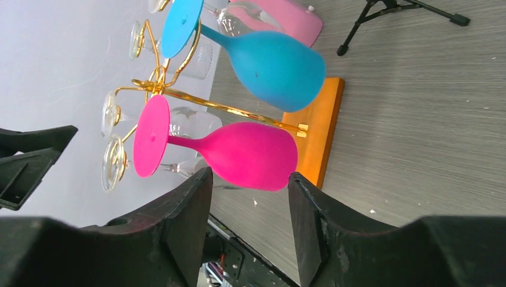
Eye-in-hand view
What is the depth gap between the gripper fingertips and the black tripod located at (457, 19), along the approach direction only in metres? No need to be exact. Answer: 0.27 m
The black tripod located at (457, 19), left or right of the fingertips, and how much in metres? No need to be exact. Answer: 0.28 m right
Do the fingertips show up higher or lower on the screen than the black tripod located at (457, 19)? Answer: lower
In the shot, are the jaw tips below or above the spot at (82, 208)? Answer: above
